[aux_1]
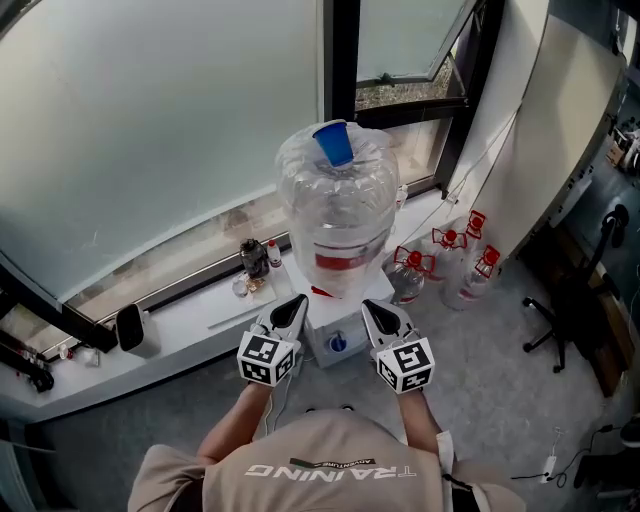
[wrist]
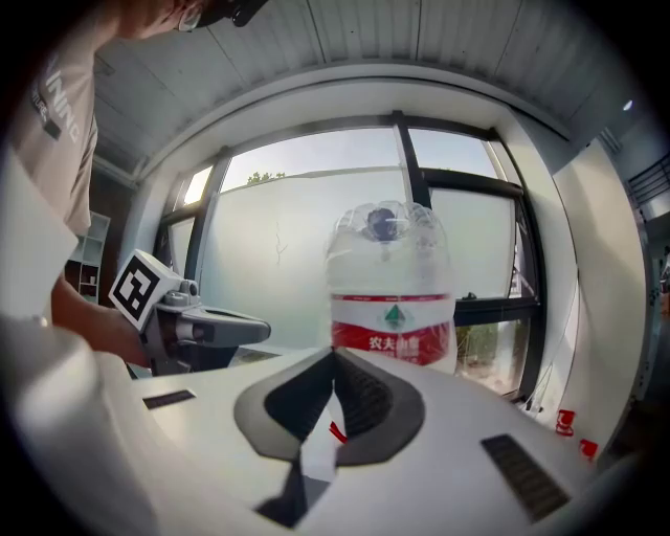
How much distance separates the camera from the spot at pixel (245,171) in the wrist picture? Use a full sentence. The estimated depth of the spot at pixel (245,171) in the wrist picture from the camera is 1194 mm.
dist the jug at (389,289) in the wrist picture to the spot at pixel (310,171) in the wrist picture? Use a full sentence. The estimated distance from the spot at pixel (310,171) in the wrist picture to the jug at (389,289) in the wrist picture is 1161 mm.
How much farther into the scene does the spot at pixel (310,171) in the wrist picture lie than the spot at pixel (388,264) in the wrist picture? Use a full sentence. The additional distance from the camera to the spot at pixel (310,171) in the wrist picture, beyond the spot at pixel (388,264) in the wrist picture, is 845 mm.
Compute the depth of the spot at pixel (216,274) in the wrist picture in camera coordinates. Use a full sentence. Along the camera's viewing axis, the spot at pixel (216,274) in the wrist picture is 1064 mm out.
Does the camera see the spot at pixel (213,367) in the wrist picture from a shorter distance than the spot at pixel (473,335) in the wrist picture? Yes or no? yes
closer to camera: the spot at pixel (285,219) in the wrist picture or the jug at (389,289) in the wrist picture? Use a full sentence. From the camera's viewpoint, the closer of the spot at pixel (285,219) in the wrist picture and the jug at (389,289) in the wrist picture is the jug at (389,289) in the wrist picture.
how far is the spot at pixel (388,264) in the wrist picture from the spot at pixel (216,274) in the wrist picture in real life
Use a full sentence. A string stretched from the spot at pixel (216,274) in the wrist picture to the spot at pixel (388,264) in the wrist picture would measure 1326 mm.
